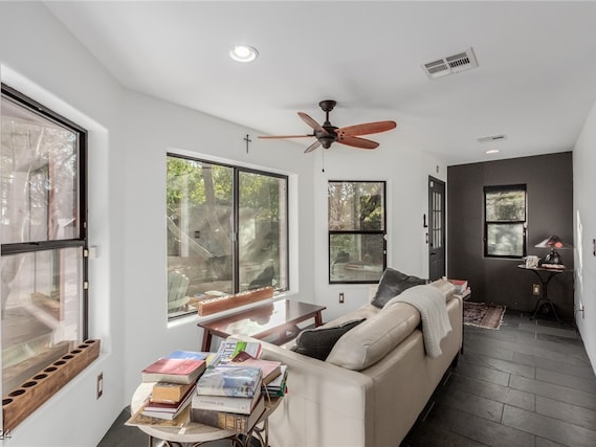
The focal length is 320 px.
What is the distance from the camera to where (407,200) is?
15.2 feet

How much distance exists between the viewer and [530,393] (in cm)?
266

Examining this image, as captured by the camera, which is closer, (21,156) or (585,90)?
(21,156)

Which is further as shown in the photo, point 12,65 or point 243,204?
point 243,204

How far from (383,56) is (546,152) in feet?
13.8

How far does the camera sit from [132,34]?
174 centimetres

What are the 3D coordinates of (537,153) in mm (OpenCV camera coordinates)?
(3598, -1056, 4883)

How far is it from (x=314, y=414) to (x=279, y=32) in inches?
79.9

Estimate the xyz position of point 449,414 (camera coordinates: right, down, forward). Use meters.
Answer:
(1.11, 1.39, 2.35)

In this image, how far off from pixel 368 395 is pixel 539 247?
14.9 ft

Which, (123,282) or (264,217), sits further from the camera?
(264,217)

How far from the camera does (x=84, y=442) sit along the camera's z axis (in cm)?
183

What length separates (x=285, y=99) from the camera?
8.92 feet

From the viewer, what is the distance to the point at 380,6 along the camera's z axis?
61.4 inches

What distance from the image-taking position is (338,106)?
9.42ft

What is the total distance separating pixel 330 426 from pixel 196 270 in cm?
208

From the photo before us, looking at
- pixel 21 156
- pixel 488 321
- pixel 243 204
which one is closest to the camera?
pixel 21 156

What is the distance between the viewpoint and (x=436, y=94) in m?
2.63

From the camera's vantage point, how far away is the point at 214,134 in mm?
3168

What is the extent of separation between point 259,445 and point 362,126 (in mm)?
2350

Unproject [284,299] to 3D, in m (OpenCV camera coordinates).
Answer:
(-0.17, 0.93, 3.86)

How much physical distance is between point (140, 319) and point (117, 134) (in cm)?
147

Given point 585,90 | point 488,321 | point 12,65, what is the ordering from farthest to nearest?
1. point 488,321
2. point 585,90
3. point 12,65
